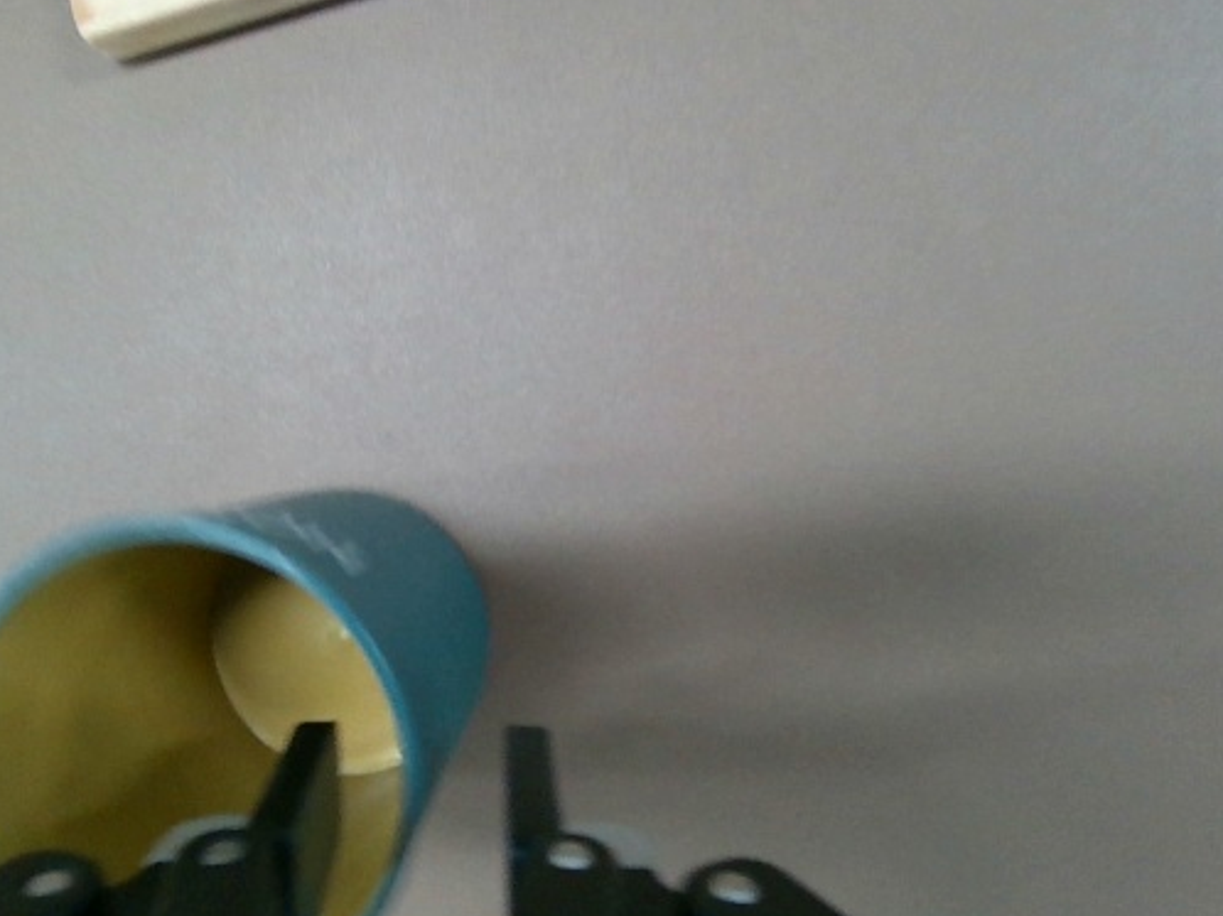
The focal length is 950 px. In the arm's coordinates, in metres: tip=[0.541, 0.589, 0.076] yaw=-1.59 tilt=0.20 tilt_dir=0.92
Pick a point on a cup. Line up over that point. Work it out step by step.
Cup: pixel (227, 691)
Where the gripper would land: (424, 781)
Offset right in the image ≈ -0.069 m
Offset up in the image ≈ -0.006 m (as if seen from straight overhead; perspective puts the point's pixel above the landing spot)
Image right, in the arm's axes = (cos(yaw), sin(yaw)) = (cos(-1.59), sin(-1.59)) = (-0.019, -1.000)
Image up, in the arm's axes = (-sin(yaw), cos(yaw)) = (1.000, -0.019)
Move = offset right × image right + offset up × image up = -0.069 × (-0.019, -1.000) + (-0.006) × (1.000, -0.019) = (-0.005, 0.069) m
Goal = tip + move = (0.541, 0.589) + (-0.005, 0.069) = (0.536, 0.658) m
Distance to move = √((-0.005)² + 0.069²) = 0.069 m
Lined up before the move (within 0.02 m)? 0.069 ≥ 0.02, so no
